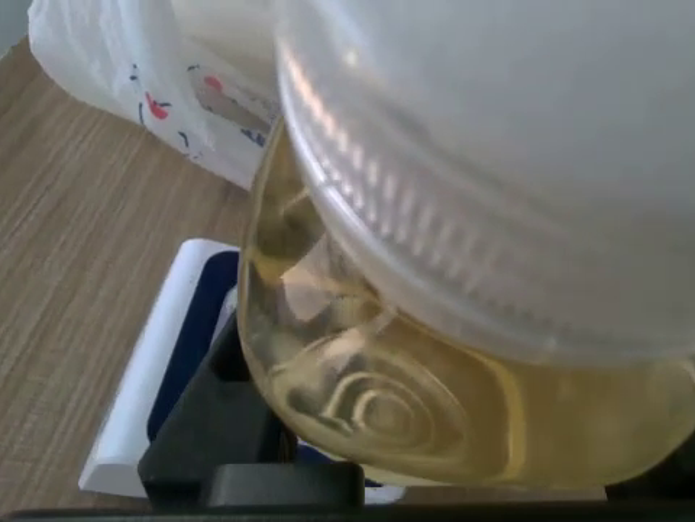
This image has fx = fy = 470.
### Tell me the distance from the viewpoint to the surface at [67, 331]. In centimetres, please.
It's roughly 22.8 cm from the lens.

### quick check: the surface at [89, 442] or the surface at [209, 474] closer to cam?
That's the surface at [209, 474].

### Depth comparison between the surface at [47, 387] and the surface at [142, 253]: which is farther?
The surface at [142, 253], by depth.

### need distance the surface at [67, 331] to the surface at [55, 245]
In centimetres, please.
4.7 cm or so.

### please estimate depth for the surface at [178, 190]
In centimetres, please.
Maybe 29.3 cm.

